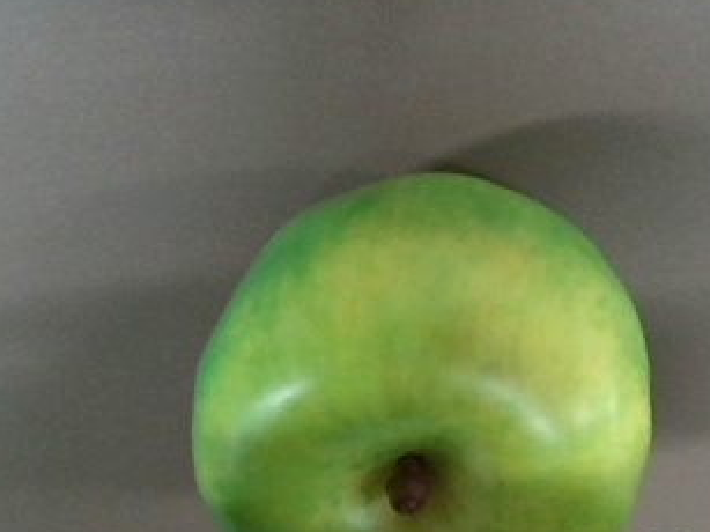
<question>Is there an apple in view? Write 1 for yes and 0 for no.</question>
<answer>1</answer>
<question>Find the distance between the spot at pixel (225,341) and the spot at pixel (313,153). Answer in inches.</question>
<answer>2.1 in.</answer>
